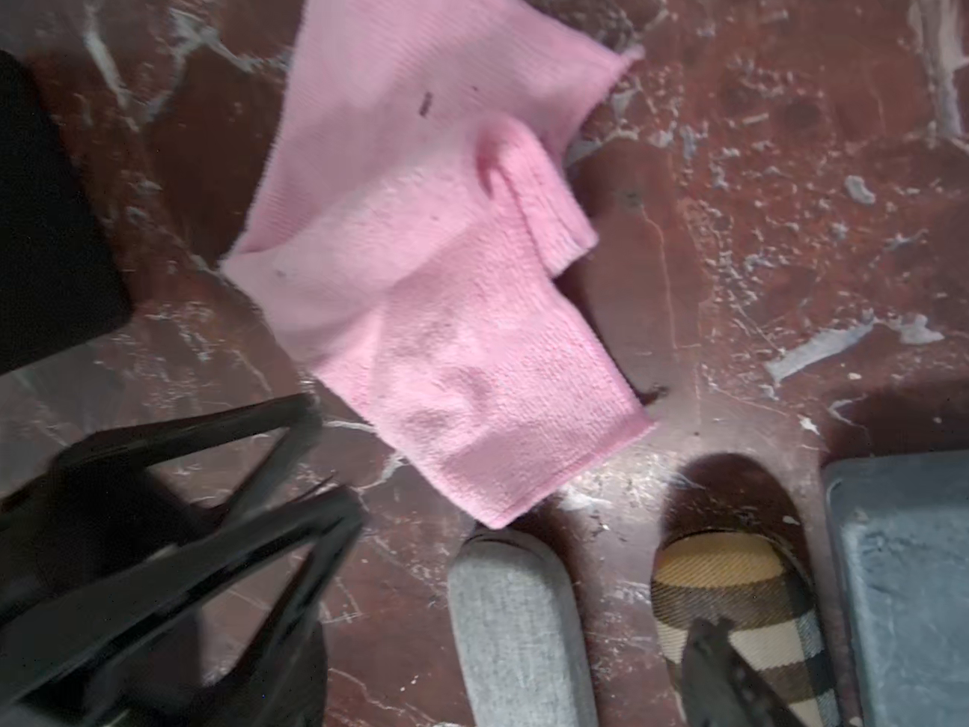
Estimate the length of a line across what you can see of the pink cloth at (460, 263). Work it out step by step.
True size ≈ 17.5 cm
Edges: (405, 454), (534, 10)
Apparent size = sqrt((534 - 405)^2 + (454 - 10)^2) = 462 px
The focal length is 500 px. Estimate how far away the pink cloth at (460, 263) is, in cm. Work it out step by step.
Distance = focal length * true size / apparent size = 500 * 17.5 / 462 = 18.9 cm
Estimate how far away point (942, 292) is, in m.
0.154
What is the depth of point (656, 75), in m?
0.162
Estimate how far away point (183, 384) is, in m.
0.316
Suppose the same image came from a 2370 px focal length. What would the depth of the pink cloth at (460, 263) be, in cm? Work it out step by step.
Distance = focal length * true size / apparent size = 2370 * 17.5 / 462 = 89.8 cm
